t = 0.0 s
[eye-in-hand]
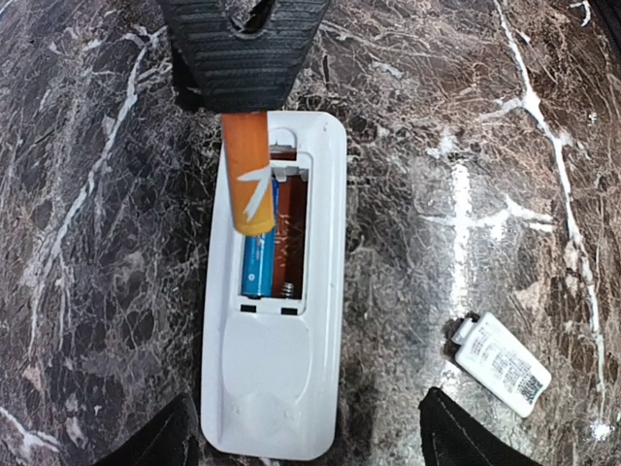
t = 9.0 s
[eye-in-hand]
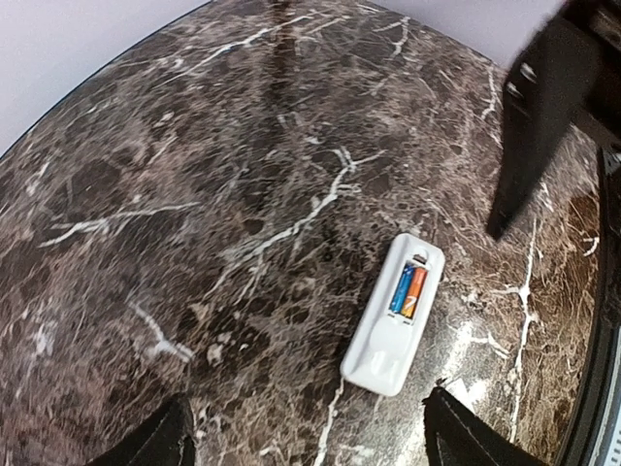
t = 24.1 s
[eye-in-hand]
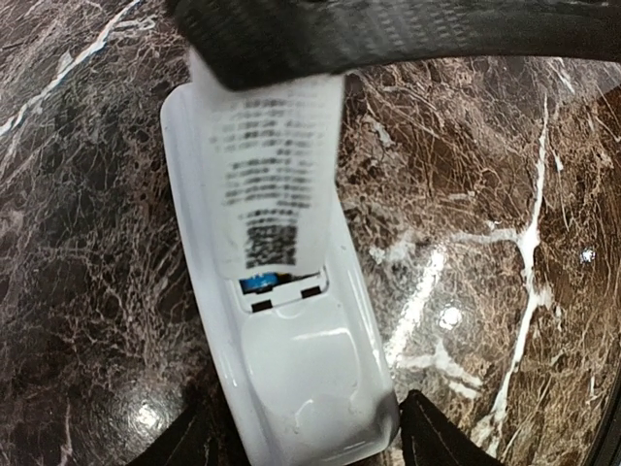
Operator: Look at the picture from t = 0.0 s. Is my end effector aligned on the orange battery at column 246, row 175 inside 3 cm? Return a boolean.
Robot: False
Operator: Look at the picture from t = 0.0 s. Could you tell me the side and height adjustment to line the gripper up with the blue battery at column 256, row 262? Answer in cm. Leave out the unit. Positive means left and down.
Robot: (1.8, -3.3)
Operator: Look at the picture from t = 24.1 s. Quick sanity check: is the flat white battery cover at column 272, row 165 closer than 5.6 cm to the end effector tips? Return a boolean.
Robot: False
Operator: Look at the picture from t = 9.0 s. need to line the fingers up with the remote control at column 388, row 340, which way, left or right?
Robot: right
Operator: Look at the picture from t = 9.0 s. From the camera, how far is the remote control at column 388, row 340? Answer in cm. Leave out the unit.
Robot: 22.9
